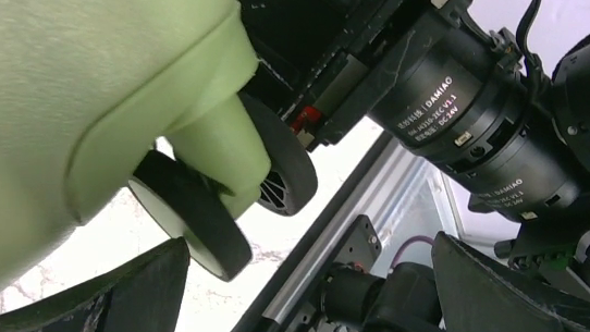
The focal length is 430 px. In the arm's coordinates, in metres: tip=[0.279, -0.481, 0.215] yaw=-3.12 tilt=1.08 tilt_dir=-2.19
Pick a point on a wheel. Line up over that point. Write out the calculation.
Wheel: at (289, 186)
Where the gripper would land: (82, 202)
Error right in the picture ~ -0.003 m
Error up in the picture ~ 0.021 m
Picture right, in the arm's axes = (cos(yaw), sin(yaw)) = (cos(-3.12), sin(-3.12)) = (-1.000, -0.022)
Picture up, in the arm's axes = (-sin(yaw), cos(yaw)) = (0.022, -1.000)
Move = error right * picture right + error up * picture up = -0.003 * (-1.000, -0.022) + 0.021 * (0.022, -1.000) = (0.003, -0.021) m
Target = tip + move = (0.279, -0.481) + (0.003, -0.021) = (0.282, -0.502) m
Distance to move = sqrt(0.003**2 + (-0.021)**2) = 0.021 m
Lined up already (within 0.02 m)? 0.021 >= 0.02, so no
